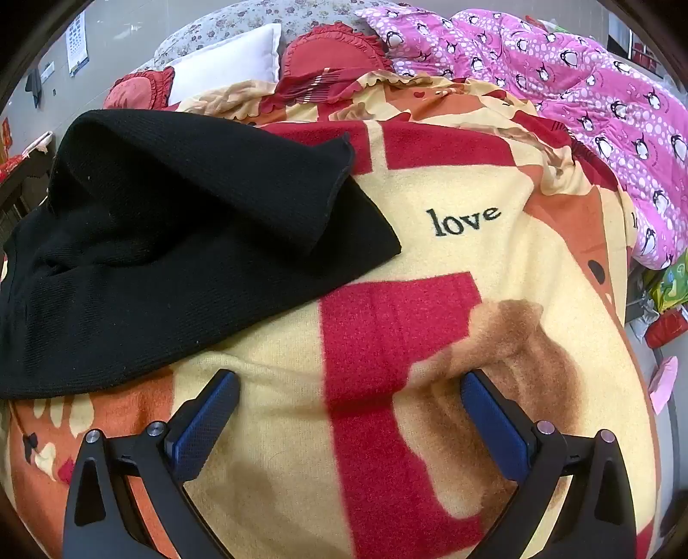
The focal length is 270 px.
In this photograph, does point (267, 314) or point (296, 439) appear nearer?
point (296, 439)

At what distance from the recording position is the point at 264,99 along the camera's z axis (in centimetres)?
48.1

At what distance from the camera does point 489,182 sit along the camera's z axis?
17.1 centimetres

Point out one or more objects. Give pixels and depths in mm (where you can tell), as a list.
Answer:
- pink penguin quilt (581,112)
- white pillow (232,65)
- pants (172,267): 132 mm

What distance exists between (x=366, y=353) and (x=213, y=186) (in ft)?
0.32

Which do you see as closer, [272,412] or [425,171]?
[272,412]

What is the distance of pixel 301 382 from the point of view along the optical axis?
10.1cm

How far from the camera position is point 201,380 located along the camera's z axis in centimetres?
10.5

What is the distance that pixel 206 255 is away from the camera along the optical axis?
0.13m

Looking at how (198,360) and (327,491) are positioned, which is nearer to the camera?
(327,491)

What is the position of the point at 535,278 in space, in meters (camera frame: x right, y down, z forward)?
(0.113, -0.010, 0.131)

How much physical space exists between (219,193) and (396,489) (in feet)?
0.45

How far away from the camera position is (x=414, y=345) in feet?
0.38

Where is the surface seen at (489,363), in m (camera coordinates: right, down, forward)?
(0.066, 0.032, 0.109)

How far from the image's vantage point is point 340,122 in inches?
6.79

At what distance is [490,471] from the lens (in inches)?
3.23

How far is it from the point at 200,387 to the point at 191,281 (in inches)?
2.17

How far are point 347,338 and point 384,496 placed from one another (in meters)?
0.07
